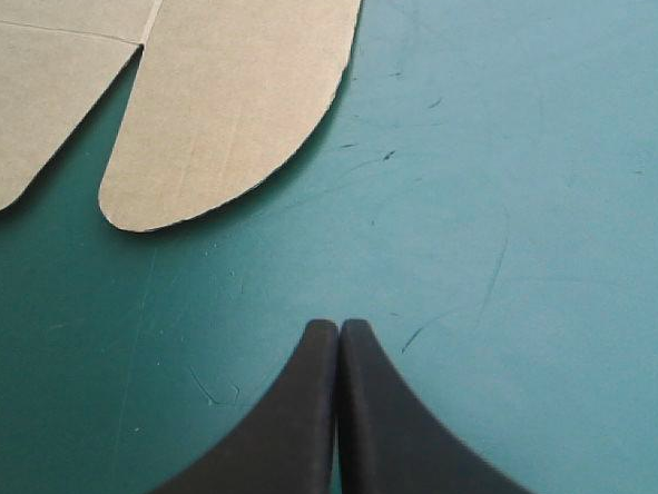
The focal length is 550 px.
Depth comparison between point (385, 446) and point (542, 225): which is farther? point (542, 225)
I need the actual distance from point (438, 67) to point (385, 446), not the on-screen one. 20.0cm
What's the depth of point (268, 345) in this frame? 20.7cm
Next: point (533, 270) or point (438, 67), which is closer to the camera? point (533, 270)
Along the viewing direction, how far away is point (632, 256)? 20.6cm
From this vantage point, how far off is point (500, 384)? 19.6cm
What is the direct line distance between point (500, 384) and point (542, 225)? 6.3cm
